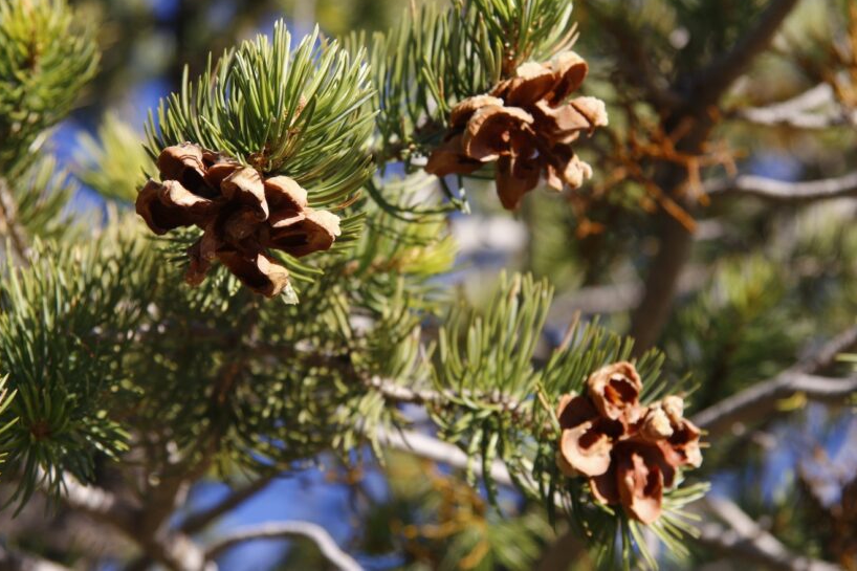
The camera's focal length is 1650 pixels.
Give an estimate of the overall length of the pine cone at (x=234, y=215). 0.050 m or so.
